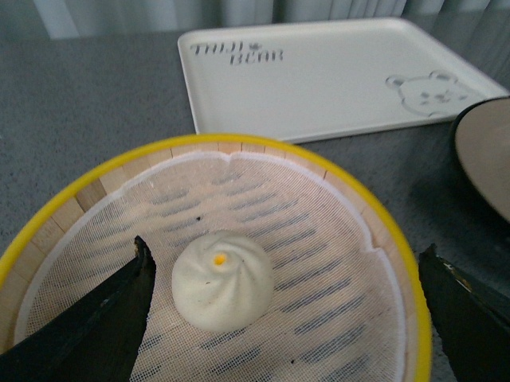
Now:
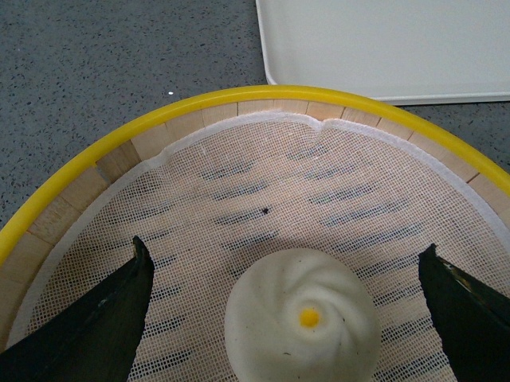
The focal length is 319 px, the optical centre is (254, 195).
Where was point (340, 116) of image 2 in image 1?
[241, 150]
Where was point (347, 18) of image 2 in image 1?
[256, 90]
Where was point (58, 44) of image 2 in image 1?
[33, 130]
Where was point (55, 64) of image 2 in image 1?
[31, 145]
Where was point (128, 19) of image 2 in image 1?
[89, 106]
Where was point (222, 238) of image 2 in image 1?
[169, 239]
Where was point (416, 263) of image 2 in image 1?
[304, 236]
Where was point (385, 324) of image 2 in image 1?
[284, 276]
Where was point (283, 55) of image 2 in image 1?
[210, 119]
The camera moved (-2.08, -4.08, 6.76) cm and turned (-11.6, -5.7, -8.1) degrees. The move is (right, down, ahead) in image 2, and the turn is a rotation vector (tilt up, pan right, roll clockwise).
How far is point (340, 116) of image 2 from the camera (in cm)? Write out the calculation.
Match in image 1: (241, 150)
Lens distortion: small
Without the rotation = (241, 150) rotated by (11.6, 5.7, 8.1) degrees = (284, 82)
Shift in x = 284 - 340 = -56 px
Pixels from centre = 284 - 254 = 30 px
Depth = (focal length * move right - pixels from centre * move ahead) / shift = (319 * (-2.08) - 30 * 6.76) / (-56) = (-663.52 - 202.8) / (-56) = -866.32 / (-56) = 15.5 cm
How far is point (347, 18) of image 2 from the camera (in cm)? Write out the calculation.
Match in image 1: (256, 90)
Lens distortion: small
Without the rotation = (256, 90) rotated by (11.6, 5.7, 8.1) degrees = (311, 15)
Shift in x = 311 - 347 = -36 px
Pixels from centre = 311 - 254 = 57 px
Depth = (focal length * move right - pixels from centre * move ahead) / shift = (319 * (-2.08) - 57 * 6.76) / (-36) = (-663.52 - 385.32) / (-36) = -1048.84 / (-36) = 29.1 cm
